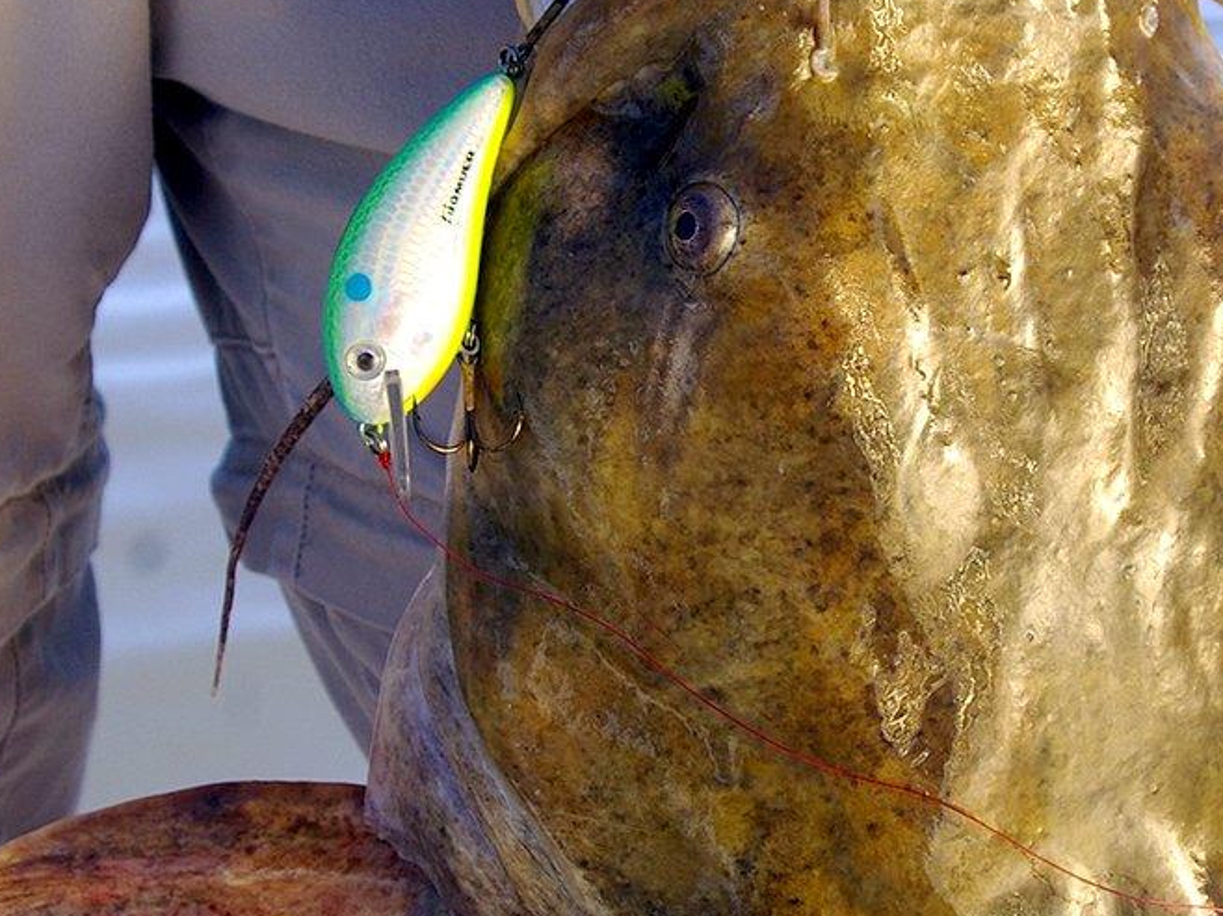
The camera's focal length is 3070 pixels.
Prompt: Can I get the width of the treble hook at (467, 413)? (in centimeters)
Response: 2.0

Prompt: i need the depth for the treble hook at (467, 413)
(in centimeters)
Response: 54.6

